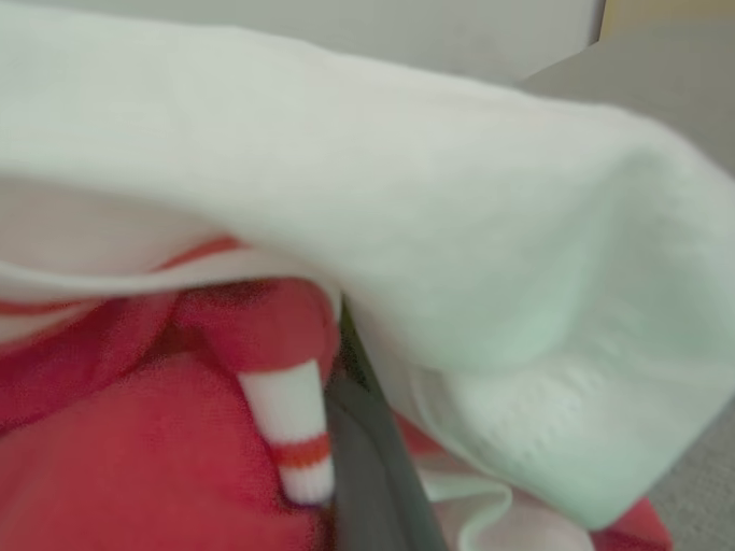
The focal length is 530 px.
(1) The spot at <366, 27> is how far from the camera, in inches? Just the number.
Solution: 23.5
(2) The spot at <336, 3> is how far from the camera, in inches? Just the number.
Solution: 21.8
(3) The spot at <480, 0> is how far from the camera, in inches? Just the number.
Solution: 28.3
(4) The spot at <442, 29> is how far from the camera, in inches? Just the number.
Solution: 27.0
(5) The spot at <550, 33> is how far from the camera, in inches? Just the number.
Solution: 34.0
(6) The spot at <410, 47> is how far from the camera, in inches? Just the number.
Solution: 26.0
